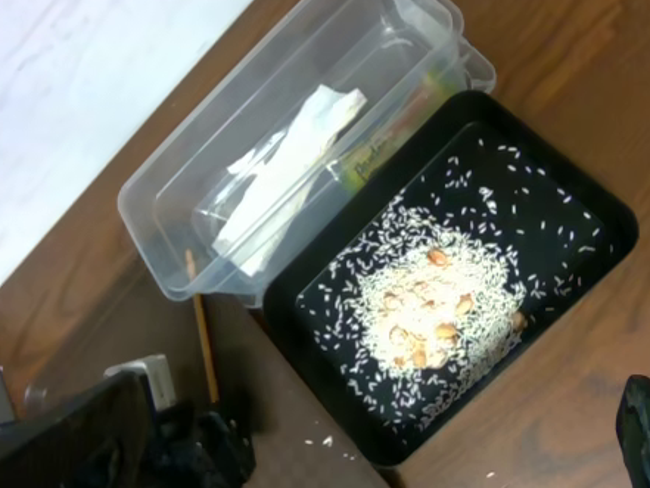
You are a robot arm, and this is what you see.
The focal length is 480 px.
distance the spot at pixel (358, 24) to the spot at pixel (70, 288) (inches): 18
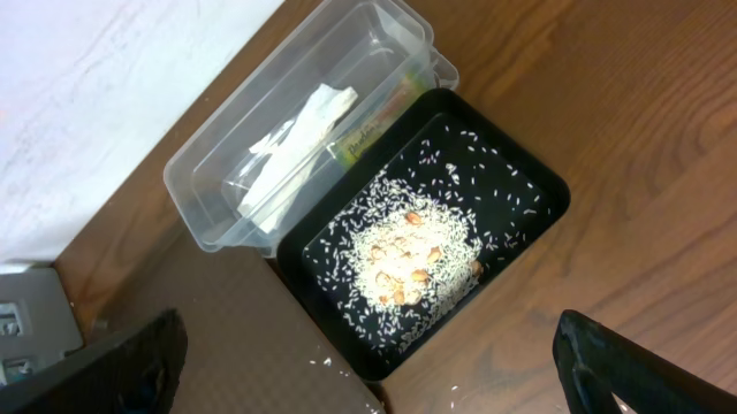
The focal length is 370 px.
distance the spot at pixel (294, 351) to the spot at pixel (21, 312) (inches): 17
